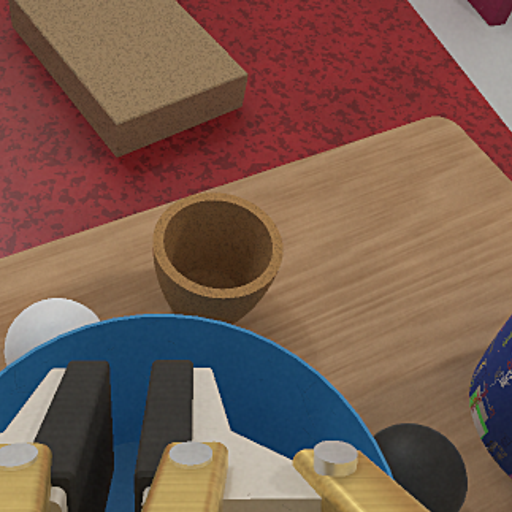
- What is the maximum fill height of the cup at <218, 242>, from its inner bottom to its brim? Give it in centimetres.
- About 4.3cm
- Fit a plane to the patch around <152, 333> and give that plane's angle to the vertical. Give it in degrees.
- About 8 deg
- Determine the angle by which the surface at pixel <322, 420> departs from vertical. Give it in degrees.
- About 10 deg
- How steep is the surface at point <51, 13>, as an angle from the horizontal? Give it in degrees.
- About 0 deg
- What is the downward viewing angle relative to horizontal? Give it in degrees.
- About 53 deg
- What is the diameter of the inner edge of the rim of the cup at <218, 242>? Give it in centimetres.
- About 4.8cm
